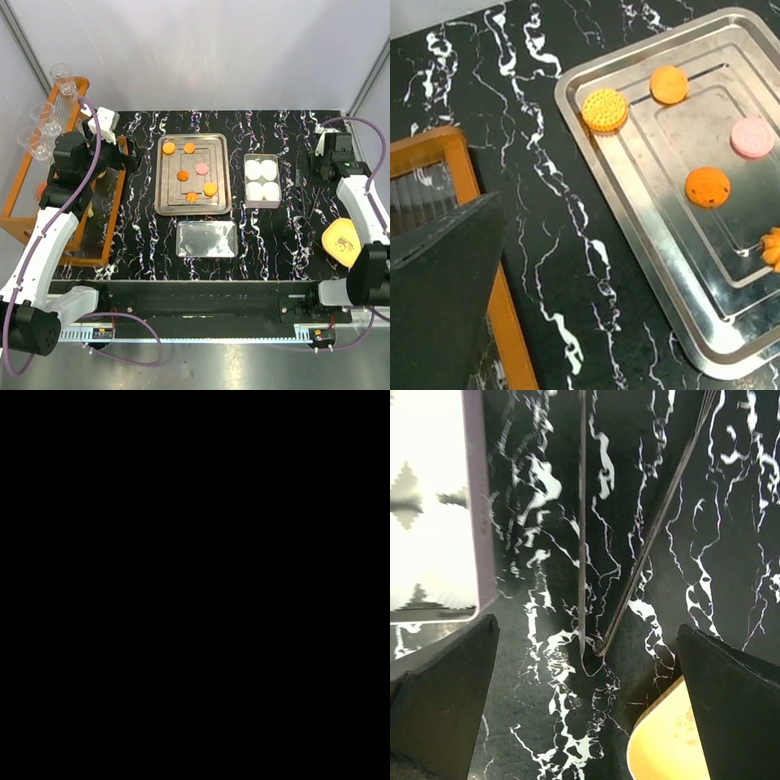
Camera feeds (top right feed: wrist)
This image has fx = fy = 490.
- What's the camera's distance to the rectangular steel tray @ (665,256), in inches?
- 17.7 inches
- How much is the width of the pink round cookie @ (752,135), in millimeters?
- 46 millimeters
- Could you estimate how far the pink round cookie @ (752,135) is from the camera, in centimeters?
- 50.7 centimeters
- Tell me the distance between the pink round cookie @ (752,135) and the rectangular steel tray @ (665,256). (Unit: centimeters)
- 15.7 centimeters
